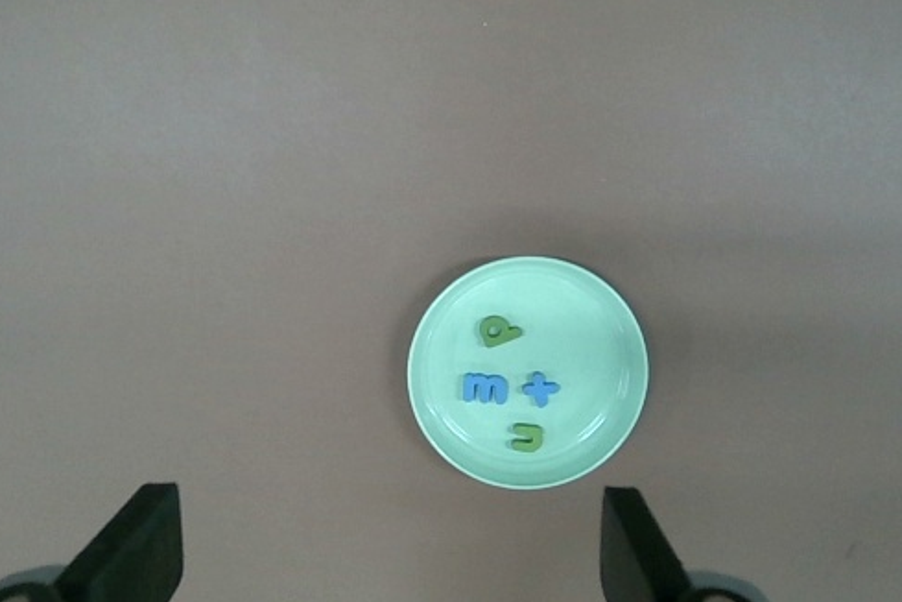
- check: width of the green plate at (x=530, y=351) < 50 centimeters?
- Yep
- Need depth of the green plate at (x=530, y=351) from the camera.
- 61.4 centimeters from the camera.
